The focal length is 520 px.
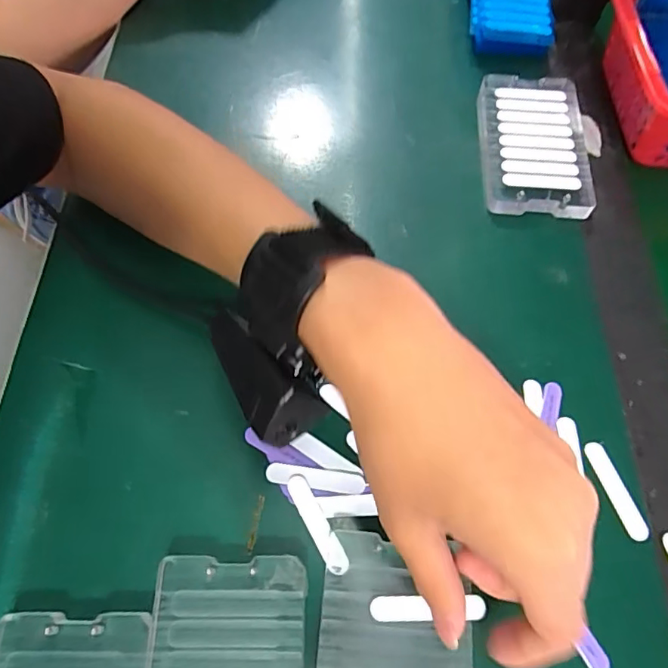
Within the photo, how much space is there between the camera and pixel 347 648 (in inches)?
9.06

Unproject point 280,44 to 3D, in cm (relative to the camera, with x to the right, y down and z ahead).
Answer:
(-4.3, -23.5, 42.1)

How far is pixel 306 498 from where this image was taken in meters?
0.266

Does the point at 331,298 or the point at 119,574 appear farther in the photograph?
the point at 119,574

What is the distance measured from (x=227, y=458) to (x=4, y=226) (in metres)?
1.122

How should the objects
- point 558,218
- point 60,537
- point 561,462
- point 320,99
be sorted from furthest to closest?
point 320,99
point 558,218
point 60,537
point 561,462

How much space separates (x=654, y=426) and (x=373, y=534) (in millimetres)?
168

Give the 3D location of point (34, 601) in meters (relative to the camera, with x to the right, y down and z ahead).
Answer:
(-0.142, 0.127, 0.245)

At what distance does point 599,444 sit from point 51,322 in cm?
32.0

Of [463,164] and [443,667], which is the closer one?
[443,667]

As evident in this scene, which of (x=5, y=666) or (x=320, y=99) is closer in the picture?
(x=5, y=666)

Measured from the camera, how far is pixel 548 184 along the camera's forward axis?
34.5 centimetres

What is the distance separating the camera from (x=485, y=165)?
1.179 feet

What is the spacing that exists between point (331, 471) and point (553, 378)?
0.139 meters

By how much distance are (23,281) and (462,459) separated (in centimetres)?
132.1

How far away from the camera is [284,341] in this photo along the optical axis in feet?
0.729

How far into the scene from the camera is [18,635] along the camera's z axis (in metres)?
0.233

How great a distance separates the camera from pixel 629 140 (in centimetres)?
37.7

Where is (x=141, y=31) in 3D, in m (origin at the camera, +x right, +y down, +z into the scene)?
(-0.156, -0.246, 0.420)

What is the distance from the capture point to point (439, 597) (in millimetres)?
211

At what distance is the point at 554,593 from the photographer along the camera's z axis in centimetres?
17.0

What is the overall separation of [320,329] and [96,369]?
0.536 feet

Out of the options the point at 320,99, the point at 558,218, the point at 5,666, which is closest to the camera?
the point at 5,666
